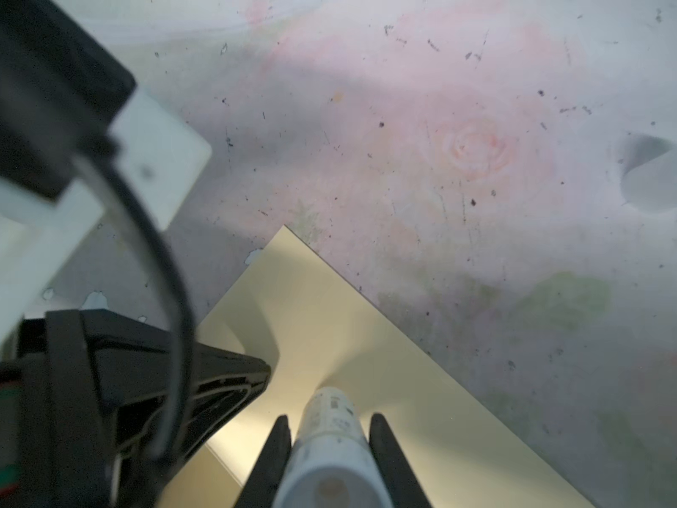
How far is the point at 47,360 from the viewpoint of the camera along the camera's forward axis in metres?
0.076

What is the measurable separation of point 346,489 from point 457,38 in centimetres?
22.9

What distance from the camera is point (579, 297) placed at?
0.155 m

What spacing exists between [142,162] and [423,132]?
15.6cm

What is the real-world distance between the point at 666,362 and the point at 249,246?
0.224m

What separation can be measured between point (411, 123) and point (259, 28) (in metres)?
0.120

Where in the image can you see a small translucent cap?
(674, 180)

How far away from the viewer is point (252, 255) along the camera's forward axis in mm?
165

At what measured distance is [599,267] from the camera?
15.8 cm

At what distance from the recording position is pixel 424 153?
0.174 m

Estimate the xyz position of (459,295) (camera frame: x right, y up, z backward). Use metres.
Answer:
(0.065, -0.021, -0.157)

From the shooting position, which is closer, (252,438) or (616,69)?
(252,438)

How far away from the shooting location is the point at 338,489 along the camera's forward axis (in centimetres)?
6.2

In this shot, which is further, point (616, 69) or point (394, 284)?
point (616, 69)

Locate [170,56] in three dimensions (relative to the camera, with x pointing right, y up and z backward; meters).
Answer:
(-0.115, 0.125, -0.195)

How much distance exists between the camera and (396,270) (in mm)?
161

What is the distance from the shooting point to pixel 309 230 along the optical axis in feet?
0.547

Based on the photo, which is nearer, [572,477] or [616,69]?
[572,477]
